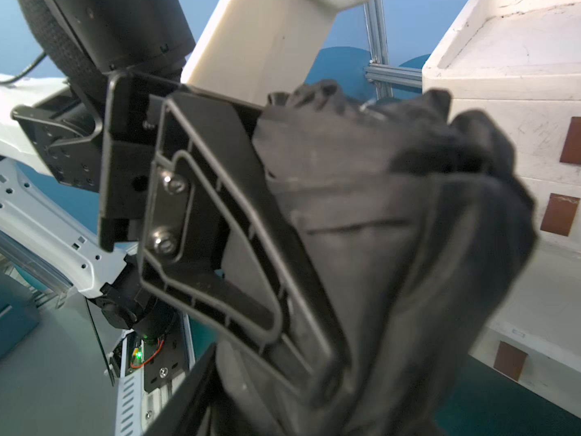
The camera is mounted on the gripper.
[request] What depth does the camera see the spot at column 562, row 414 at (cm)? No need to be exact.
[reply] 28 centimeters
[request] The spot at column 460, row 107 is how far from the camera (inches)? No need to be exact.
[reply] 11 inches
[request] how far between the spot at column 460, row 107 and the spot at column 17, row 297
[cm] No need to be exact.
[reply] 91 centimeters
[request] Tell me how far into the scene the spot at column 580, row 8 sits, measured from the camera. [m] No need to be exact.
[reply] 0.30 meters
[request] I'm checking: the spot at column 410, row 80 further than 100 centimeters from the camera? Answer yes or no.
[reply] no
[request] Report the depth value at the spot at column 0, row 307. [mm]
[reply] 587 millimeters
